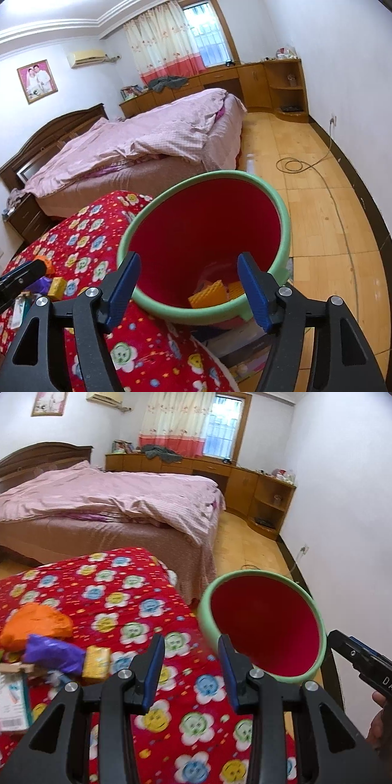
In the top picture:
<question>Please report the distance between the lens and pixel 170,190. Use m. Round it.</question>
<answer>approximately 0.34 meters</answer>
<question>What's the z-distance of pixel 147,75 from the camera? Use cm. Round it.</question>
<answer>approximately 295 centimeters</answer>
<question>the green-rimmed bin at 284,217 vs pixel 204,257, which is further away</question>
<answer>pixel 204,257</answer>
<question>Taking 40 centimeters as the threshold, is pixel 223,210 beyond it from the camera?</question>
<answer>no</answer>
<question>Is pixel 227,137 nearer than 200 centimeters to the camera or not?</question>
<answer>yes</answer>
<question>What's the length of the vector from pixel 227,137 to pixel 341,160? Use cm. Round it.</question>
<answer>approximately 91 centimeters</answer>
